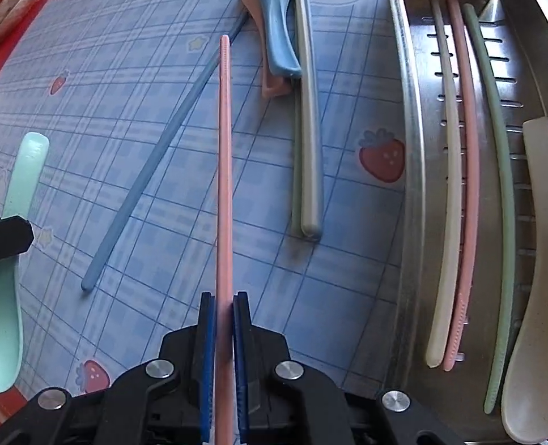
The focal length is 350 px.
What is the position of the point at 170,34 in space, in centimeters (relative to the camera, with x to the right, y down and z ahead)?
(-8.2, -15.9, 25.2)

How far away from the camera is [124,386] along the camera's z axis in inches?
2.73

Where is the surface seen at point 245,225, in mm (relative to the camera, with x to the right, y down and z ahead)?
(-15, 2, 180)

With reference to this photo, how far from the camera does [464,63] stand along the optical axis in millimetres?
162

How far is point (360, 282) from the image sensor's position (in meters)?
0.154

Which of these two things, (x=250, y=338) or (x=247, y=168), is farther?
(x=247, y=168)

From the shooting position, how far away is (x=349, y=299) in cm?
15.4

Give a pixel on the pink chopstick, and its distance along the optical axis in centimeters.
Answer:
(224, 199), 13.3 centimeters

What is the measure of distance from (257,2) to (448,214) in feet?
0.605

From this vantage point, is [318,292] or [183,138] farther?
[183,138]

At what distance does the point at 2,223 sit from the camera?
13.0 cm

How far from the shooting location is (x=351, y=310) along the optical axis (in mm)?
152

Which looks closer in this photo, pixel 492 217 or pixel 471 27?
pixel 492 217

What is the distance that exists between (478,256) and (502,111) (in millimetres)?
79

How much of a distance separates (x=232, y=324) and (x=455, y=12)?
22.0 centimetres

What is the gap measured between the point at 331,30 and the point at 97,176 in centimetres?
19.2

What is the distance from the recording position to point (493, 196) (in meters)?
0.143

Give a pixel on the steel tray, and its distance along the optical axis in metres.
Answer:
(416, 154), 0.122 metres

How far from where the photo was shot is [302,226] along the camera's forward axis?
15.6cm
